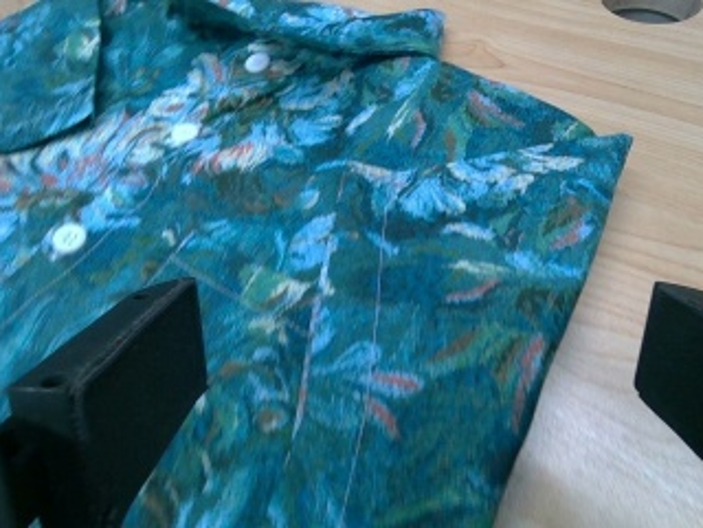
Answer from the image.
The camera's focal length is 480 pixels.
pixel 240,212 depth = 0.19 metres
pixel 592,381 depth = 0.14 metres
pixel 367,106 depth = 0.22 metres
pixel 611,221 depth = 0.17 metres
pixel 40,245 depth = 0.20 metres
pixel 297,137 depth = 0.21 metres
